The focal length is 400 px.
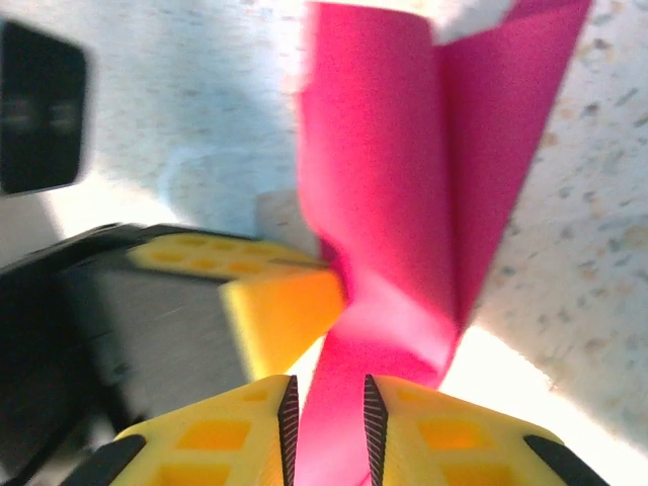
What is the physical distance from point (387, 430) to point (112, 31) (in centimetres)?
25.2

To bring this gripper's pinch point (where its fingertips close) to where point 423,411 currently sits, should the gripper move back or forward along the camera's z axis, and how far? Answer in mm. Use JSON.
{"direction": "back", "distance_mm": 23}

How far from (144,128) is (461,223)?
0.192 m

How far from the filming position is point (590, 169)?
0.247ft

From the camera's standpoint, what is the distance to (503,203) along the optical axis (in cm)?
8.8

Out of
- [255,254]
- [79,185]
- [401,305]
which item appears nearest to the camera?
[401,305]

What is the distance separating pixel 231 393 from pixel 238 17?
12.6cm

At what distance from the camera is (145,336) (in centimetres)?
10.6

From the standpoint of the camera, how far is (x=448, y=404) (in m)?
0.072

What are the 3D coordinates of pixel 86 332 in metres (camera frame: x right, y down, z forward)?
(-0.066, 0.024, 0.109)

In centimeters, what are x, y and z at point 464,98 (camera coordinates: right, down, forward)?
(3.1, -3.3, 8.9)

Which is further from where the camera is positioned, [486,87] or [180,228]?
[180,228]

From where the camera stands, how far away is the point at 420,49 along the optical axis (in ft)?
0.286

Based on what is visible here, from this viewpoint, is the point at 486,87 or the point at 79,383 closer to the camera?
the point at 486,87

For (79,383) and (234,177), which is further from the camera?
(234,177)

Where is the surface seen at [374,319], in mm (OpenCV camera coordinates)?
(15, 22, 119)

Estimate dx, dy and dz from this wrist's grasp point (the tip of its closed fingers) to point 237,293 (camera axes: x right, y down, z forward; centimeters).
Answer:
(-2.4, -2.3, 0.9)

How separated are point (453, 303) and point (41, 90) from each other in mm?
124

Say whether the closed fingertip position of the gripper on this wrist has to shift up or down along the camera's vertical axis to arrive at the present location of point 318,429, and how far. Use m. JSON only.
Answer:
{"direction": "down", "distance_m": 0.033}

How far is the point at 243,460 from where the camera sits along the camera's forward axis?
56mm

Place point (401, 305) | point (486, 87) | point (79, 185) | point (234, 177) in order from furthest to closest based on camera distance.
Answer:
point (79, 185), point (234, 177), point (401, 305), point (486, 87)

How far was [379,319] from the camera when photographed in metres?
0.117

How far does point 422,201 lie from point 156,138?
17.0 cm

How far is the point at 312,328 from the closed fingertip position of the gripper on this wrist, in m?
0.029

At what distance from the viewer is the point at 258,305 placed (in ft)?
0.349

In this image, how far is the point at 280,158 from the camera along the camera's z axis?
0.141 m
